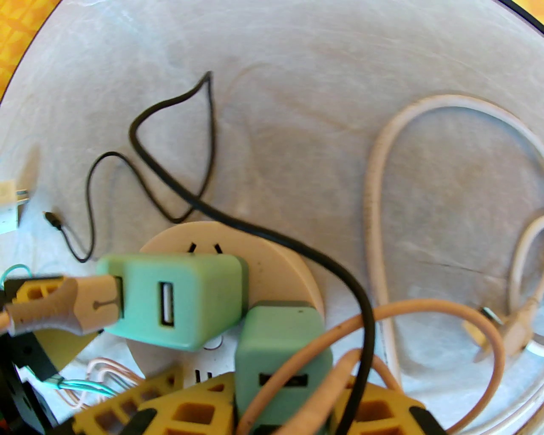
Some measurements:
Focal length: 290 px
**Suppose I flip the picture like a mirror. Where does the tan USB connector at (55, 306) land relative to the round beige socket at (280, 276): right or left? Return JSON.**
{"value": "right"}

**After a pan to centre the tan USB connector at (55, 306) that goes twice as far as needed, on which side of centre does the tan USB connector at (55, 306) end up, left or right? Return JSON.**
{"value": "right"}

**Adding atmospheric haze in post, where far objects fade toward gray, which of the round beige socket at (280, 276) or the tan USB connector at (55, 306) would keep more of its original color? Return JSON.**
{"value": "the tan USB connector"}

